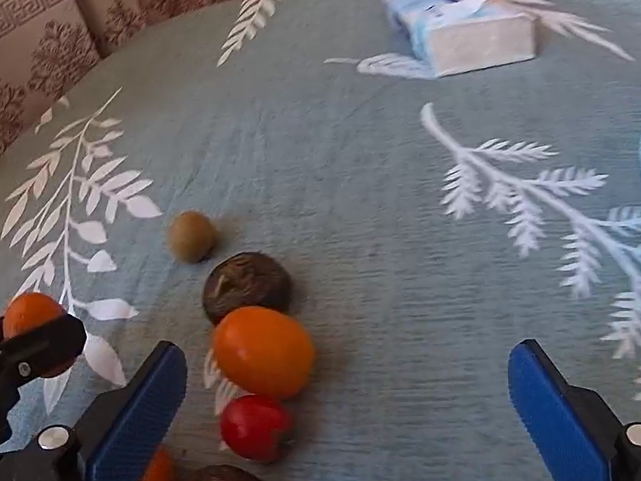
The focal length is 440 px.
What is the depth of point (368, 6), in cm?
43.5
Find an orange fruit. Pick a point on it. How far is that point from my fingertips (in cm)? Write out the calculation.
Where the fingertips would meet: pixel (346, 349), depth ≈ 12.9 cm
Orange fruit: pixel (263, 350), depth ≈ 15.4 cm
Ahead = object depth - fingertip depth = 15.4 - 12.9 = 2.5 cm
Right of the fingertips ≈ -3.0 cm
Down from the fingertips ≈ 0.8 cm
Straight-line distance = √(ahead² + right² + down²) = √(2.5² + (-3.0)² + 0.8²) = 4.0 cm
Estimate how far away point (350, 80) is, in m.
0.336
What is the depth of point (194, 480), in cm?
13.2
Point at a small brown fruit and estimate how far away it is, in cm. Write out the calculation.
Position in the image: (191, 234)
Edge pixels: (180, 213), (202, 259)
Apparent span = √((202 - 180)² + (259 - 213)²) = 51 px
Real span ≈ 2.8 cm
Distance from the camera = focal length · real span / apparent span = 440 · 2.8 / 51 = 24.2 cm
